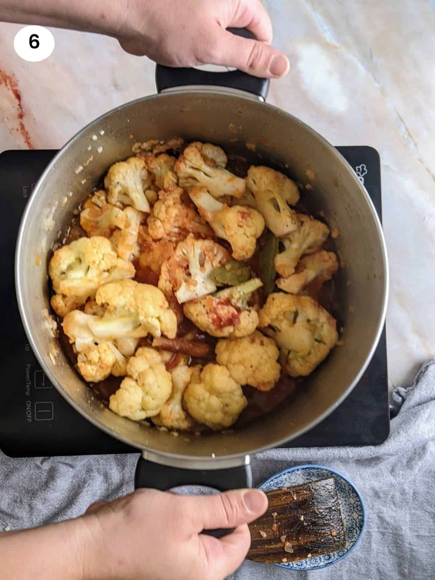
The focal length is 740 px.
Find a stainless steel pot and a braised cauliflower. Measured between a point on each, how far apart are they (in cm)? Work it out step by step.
Stainless steel pot: pixel (233, 134), depth ≈ 56.3 cm
Braised cauliflower: pixel (185, 281), depth ≈ 54.9 cm
Difference in the image plane ≈ 11.7 cm
Depth difference = 56.3 - 54.9 = 1.4 cm
Distance = √(difference in the image plane² + depth difference²) = √(11.7² + 1.4²) = 11.8 cm
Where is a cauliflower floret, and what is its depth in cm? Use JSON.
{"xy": [85, 269], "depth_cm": 55.0}
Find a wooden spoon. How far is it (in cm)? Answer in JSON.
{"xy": [298, 523], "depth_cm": 66.7}
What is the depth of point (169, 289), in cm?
55.2
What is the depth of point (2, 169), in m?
0.59
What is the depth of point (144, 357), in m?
0.54
